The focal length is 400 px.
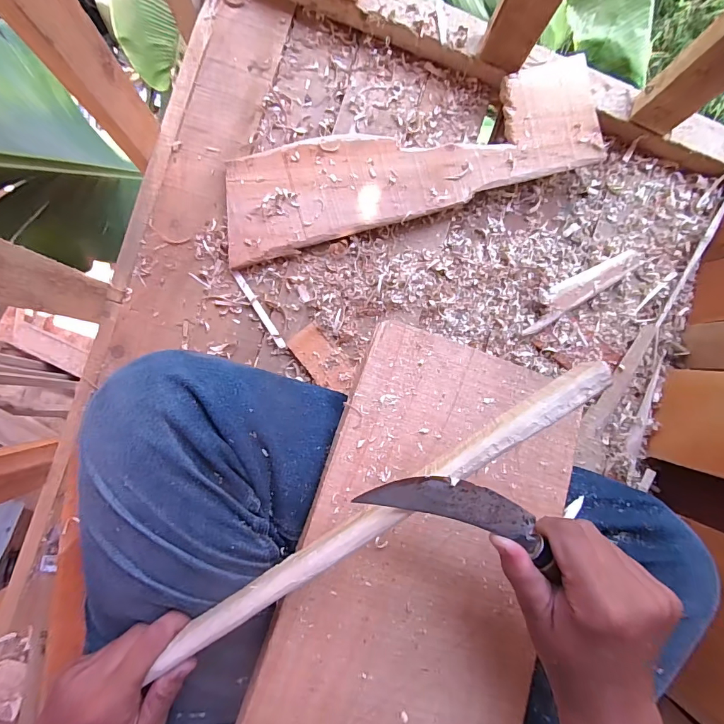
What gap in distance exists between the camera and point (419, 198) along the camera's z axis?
0.48m

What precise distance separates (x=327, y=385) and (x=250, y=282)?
157mm

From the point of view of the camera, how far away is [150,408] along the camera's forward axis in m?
0.26

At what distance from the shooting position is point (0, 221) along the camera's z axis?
67.7 cm

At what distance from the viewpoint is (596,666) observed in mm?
220

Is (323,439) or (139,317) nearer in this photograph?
(323,439)

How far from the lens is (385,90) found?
505 millimetres

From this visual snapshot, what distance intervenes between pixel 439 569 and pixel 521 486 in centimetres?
9.5

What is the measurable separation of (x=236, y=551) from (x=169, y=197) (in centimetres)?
41.5

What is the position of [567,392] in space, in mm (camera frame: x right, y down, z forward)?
(105, 16, 207)

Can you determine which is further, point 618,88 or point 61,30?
point 618,88

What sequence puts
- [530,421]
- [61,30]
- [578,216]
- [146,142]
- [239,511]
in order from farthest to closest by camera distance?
[578,216], [146,142], [61,30], [239,511], [530,421]

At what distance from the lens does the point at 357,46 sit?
501 mm

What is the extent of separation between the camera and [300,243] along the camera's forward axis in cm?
48.2

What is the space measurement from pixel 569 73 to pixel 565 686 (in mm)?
592

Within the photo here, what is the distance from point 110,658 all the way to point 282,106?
565 millimetres

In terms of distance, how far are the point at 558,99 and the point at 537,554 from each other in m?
0.51

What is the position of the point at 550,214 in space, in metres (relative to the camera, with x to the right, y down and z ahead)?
(0.246, -0.192, 0.525)

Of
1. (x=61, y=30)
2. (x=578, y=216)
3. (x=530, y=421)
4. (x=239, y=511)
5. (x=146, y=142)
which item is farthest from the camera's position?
(x=578, y=216)

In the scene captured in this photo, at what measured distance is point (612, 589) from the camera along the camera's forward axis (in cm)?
21.3

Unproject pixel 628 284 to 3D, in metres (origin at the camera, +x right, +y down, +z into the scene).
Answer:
(0.345, -0.101, 0.522)

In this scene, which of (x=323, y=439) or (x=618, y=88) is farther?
(x=618, y=88)

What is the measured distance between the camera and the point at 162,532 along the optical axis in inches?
10.43
